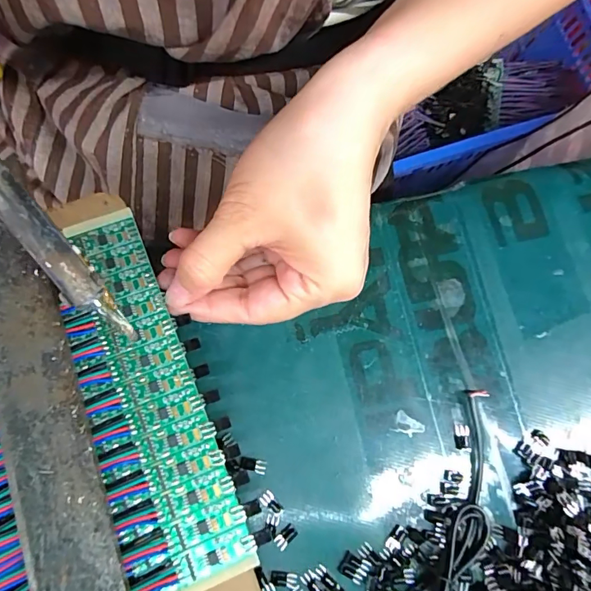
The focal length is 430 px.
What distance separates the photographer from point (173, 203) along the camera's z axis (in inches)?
10.79

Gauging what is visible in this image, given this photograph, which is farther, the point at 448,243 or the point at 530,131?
the point at 530,131

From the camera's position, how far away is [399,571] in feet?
0.701

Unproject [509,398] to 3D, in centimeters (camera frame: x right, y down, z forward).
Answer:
(10.7, 5.3, 23.9)

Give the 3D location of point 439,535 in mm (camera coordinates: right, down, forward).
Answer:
(67, 116, 218)

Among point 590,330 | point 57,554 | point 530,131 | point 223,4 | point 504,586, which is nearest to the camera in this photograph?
point 57,554

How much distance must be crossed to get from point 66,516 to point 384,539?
15.0cm

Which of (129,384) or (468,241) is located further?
(468,241)

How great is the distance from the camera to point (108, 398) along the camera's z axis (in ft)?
0.573

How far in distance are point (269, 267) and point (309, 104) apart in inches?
2.84

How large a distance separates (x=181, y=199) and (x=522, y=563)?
26.7cm

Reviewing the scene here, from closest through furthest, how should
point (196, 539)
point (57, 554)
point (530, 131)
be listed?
1. point (57, 554)
2. point (196, 539)
3. point (530, 131)

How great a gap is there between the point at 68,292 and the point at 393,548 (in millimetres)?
192

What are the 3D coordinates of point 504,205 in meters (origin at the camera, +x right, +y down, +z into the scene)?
(0.113, -0.050, 0.261)

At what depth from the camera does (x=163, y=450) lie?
175 millimetres

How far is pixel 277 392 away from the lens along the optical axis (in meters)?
0.223

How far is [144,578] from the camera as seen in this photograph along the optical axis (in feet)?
0.531

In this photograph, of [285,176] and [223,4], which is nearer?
[285,176]

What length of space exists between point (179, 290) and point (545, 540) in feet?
0.681

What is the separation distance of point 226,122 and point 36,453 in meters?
0.209

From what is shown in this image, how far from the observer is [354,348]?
0.770ft

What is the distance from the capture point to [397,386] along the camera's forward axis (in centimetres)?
23.4

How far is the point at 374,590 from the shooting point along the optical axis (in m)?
0.210
